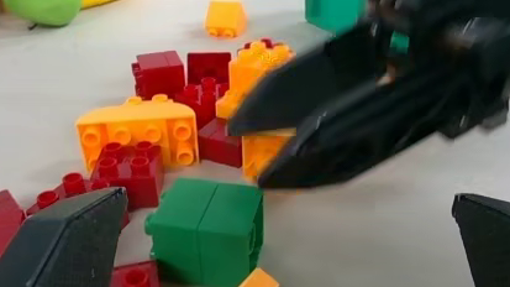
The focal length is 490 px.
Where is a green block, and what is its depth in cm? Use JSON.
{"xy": [205, 228], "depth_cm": 16.6}
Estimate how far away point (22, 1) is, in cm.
44.4
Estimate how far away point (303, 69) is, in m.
0.19
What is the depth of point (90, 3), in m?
0.52
